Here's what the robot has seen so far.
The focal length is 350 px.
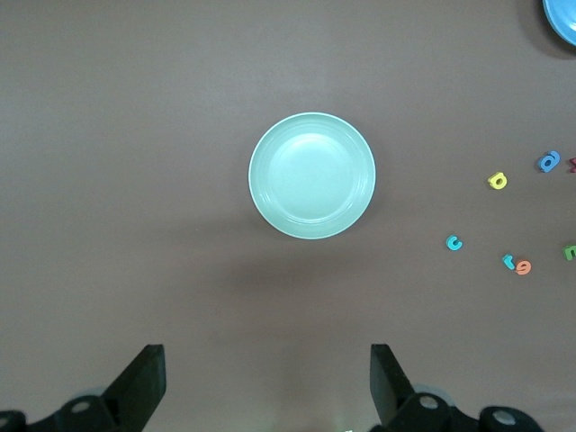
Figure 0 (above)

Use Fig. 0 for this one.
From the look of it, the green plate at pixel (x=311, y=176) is 562 millimeters from the camera.
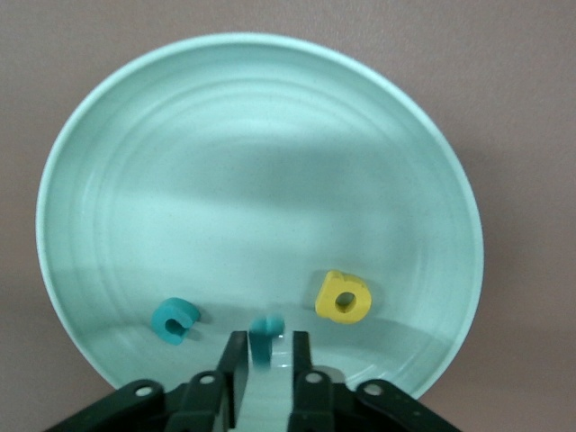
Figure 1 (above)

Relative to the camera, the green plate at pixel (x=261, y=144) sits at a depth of 157 millimeters.
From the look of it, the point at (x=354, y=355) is 181 millimeters from the camera.
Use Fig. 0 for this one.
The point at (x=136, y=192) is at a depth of 564 millimeters.
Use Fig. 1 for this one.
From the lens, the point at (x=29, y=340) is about 206 millimeters away.
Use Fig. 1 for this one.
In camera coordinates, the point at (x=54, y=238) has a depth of 157 millimeters.
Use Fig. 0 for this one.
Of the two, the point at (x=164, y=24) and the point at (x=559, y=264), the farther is the point at (x=559, y=264).
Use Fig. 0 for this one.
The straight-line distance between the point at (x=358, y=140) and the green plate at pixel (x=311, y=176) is 91 millimeters.
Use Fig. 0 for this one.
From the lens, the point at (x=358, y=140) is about 536 millimeters away.
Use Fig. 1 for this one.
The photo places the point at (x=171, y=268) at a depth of 177 millimeters.
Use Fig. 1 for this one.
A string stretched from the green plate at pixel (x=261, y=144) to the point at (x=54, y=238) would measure 103 millimeters.
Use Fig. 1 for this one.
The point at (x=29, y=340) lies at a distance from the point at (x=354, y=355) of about 190 millimeters.
